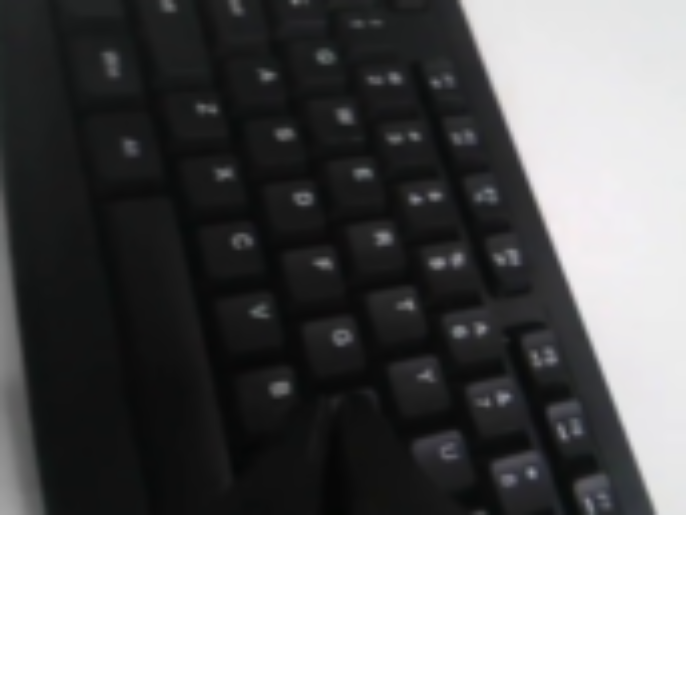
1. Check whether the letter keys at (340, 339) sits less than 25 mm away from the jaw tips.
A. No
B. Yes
A
